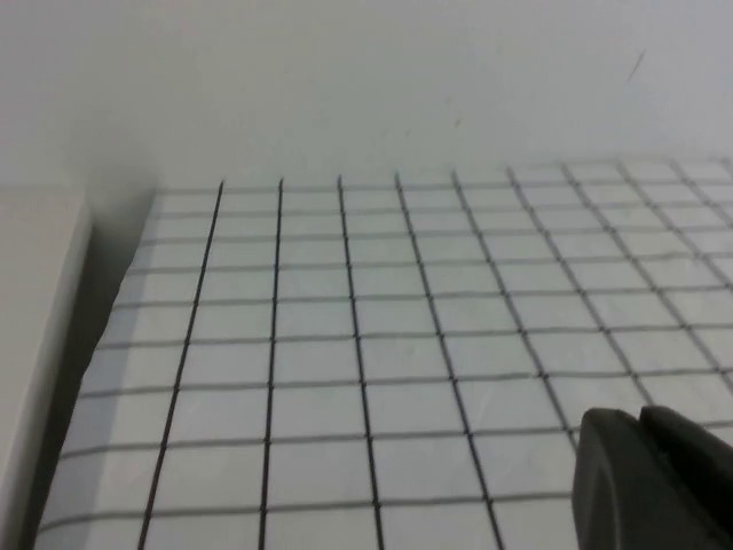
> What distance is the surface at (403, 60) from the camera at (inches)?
Roughly 21.3 in.
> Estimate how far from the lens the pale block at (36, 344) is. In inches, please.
Estimated at 15.7 in.
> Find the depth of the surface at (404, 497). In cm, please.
It's roughly 30.8 cm from the lens.
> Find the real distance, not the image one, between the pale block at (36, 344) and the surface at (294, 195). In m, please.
Looks like 0.232 m.
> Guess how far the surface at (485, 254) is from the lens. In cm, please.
Estimated at 48.3 cm.
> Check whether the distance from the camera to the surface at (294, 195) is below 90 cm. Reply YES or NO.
YES
